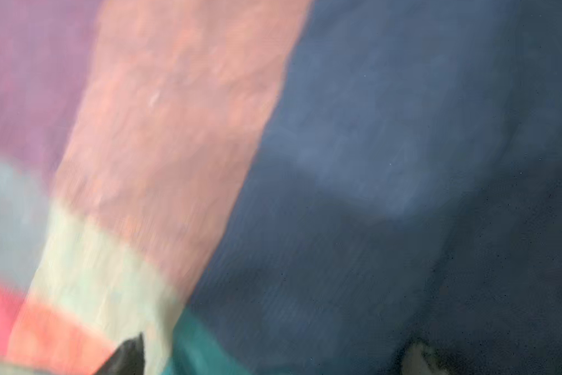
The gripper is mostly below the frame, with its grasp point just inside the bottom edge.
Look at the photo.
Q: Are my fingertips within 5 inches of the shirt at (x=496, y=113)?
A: yes
